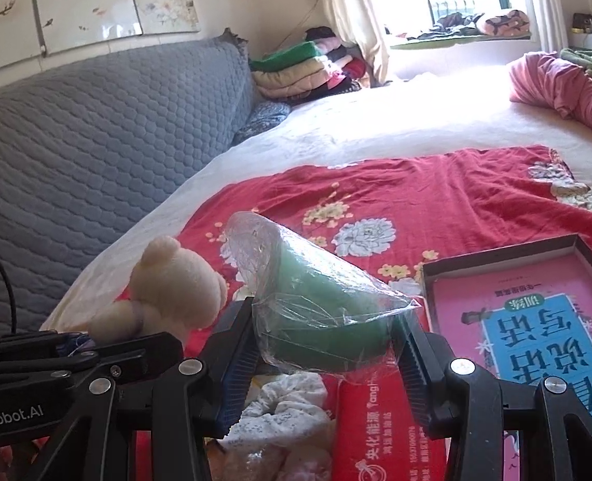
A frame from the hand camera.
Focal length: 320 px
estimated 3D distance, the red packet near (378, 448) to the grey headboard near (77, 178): 918 millimeters.
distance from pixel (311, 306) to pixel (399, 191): 558 millimeters.
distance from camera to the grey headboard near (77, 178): 731 millimeters.
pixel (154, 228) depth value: 802 millimeters.
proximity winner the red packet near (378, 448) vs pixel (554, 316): The red packet near (378, 448).
